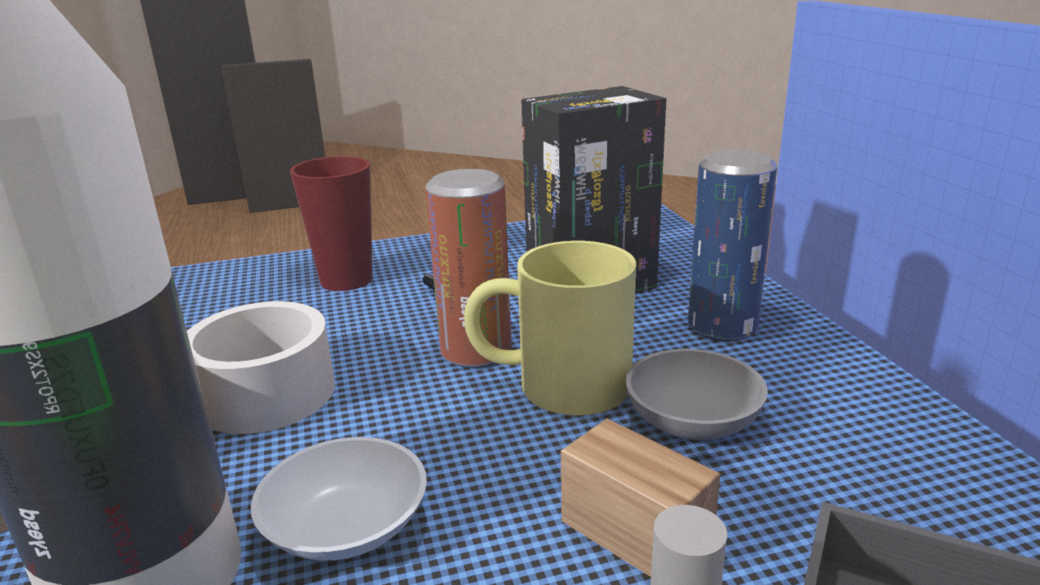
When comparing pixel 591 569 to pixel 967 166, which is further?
pixel 967 166

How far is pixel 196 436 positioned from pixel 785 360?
390mm

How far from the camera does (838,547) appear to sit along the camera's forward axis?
35.9 cm

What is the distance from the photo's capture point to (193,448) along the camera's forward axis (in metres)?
0.33

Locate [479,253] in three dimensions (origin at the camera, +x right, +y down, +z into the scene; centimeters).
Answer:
(-2.7, -2.6, 50.2)

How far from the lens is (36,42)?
0.25 m

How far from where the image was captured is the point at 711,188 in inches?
20.52

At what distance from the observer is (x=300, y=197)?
2.081 feet

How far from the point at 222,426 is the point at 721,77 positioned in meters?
3.36

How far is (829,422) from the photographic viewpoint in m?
0.47

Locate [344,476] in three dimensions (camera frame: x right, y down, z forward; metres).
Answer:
(-0.099, 0.103, 0.426)

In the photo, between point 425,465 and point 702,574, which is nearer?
point 702,574

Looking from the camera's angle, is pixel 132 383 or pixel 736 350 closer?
pixel 132 383

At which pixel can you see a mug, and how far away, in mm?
(567, 325), 459 mm

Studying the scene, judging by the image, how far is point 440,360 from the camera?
0.56 meters

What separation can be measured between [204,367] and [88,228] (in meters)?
0.21

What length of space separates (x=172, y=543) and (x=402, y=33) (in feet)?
13.37

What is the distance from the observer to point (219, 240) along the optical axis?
313.9 cm
